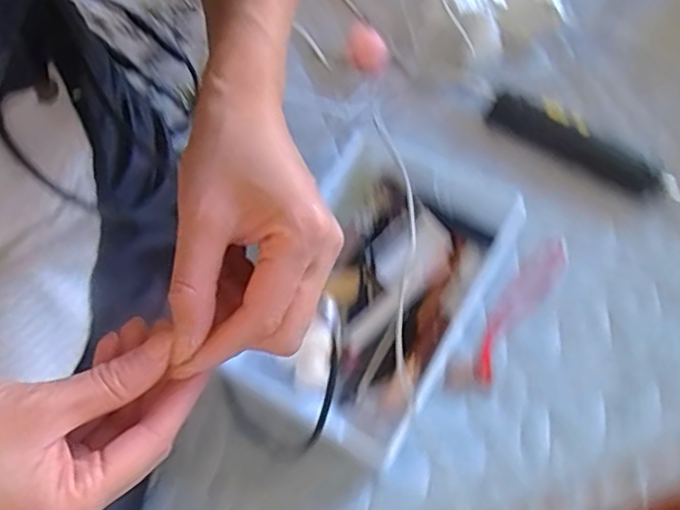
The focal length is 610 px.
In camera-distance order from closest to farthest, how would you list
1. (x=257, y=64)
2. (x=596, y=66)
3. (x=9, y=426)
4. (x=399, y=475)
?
1. (x=9, y=426)
2. (x=257, y=64)
3. (x=399, y=475)
4. (x=596, y=66)

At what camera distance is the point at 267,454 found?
1.467ft

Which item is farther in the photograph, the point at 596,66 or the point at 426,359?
the point at 596,66

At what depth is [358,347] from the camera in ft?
1.573

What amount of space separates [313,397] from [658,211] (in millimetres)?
330

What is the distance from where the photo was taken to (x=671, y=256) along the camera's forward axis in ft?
1.668

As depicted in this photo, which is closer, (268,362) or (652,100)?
(268,362)

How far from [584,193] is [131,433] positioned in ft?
1.411

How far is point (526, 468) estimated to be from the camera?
443 millimetres

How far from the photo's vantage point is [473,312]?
0.489m

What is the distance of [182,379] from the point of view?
26.0 centimetres

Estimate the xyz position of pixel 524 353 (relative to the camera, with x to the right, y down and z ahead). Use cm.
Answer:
(14.4, 7.7, 47.9)

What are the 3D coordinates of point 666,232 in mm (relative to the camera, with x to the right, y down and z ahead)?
(274, -19, 515)

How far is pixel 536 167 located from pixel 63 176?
0.384 meters

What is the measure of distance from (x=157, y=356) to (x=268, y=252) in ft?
0.206

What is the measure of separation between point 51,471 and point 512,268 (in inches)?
14.92

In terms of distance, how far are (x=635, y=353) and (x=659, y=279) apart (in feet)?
0.227

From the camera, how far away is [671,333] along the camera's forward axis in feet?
1.585

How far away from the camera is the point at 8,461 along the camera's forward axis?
21.8cm

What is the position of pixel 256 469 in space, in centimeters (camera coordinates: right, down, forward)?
(-6.0, 15.4, 44.3)

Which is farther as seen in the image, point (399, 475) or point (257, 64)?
point (399, 475)

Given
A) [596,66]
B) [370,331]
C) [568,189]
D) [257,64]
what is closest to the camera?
[257,64]

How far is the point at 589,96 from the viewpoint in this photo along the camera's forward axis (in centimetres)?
58.7
